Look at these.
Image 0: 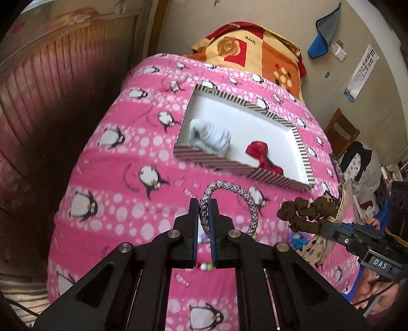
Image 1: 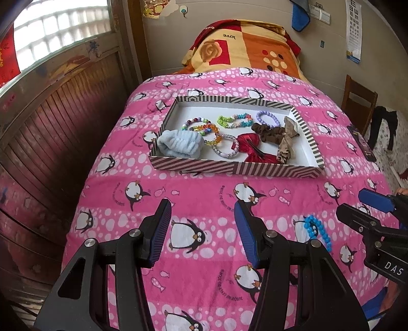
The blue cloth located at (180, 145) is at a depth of 0.276 metres.
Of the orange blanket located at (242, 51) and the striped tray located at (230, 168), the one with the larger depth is the orange blanket.
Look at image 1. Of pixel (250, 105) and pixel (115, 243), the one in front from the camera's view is pixel (115, 243).
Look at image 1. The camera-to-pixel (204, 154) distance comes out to 0.301 metres.
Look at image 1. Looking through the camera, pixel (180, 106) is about 0.414 metres away.
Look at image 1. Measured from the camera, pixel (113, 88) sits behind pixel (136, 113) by 0.120 metres.
